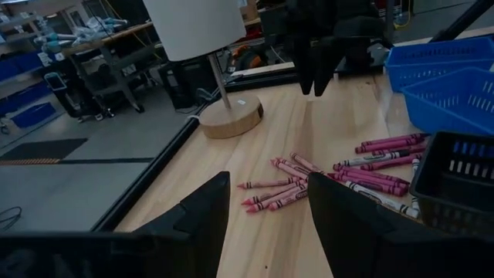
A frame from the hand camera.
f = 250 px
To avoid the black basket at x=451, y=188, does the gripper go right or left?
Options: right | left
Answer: left
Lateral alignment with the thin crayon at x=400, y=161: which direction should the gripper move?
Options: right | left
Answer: right
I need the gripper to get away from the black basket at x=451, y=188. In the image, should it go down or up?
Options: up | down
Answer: up
